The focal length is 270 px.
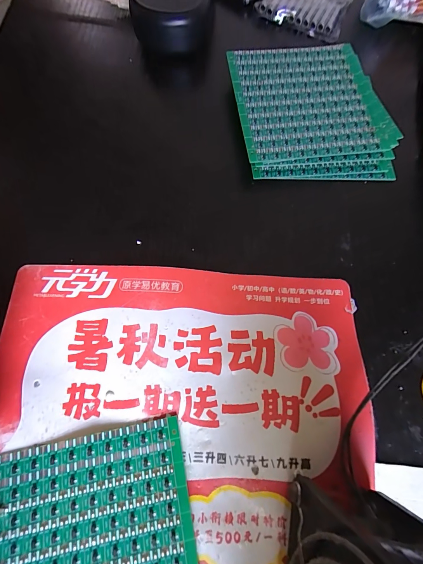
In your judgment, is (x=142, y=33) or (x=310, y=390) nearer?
(x=310, y=390)

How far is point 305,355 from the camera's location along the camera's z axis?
148 mm

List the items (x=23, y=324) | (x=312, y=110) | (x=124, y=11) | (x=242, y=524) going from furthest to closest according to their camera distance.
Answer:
1. (x=124, y=11)
2. (x=312, y=110)
3. (x=23, y=324)
4. (x=242, y=524)

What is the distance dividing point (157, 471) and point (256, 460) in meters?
0.047

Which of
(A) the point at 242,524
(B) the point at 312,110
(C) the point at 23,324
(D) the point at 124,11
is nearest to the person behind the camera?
(A) the point at 242,524

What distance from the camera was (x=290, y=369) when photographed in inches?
5.69

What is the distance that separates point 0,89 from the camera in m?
0.266

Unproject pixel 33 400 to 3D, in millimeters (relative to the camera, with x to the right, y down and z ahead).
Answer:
(-90, 60, 136)

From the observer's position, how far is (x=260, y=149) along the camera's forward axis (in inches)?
6.78

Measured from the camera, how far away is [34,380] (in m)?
0.140

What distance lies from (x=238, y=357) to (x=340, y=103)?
18.4 centimetres

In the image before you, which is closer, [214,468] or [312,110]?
[214,468]

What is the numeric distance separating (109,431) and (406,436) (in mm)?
152

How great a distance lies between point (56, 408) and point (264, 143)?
0.194 metres

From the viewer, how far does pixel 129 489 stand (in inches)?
4.90

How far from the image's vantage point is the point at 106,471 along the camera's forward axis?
126 mm

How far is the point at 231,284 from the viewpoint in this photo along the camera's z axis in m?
0.160

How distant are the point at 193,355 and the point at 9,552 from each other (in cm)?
11.3

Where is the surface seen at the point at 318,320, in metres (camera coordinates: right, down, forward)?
(0.062, 0.022, 0.155)

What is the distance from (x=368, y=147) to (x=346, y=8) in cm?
15.9

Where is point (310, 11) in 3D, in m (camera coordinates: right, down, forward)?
(0.082, -0.225, 0.224)

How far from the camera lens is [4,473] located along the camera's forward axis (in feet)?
0.408

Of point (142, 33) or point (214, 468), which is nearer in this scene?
point (214, 468)
